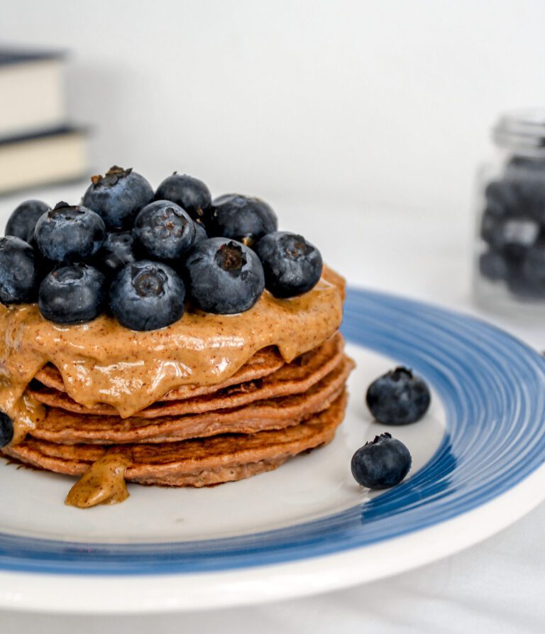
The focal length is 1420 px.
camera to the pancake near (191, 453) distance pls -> Approx. 34.8 cm
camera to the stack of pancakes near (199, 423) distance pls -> Approx. 34.6 cm
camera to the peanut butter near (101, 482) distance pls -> Approx. 34.0 cm
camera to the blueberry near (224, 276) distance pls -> Approx. 33.6 cm
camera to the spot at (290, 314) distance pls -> Approx. 35.4 cm
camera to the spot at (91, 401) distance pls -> Approx. 33.8 cm
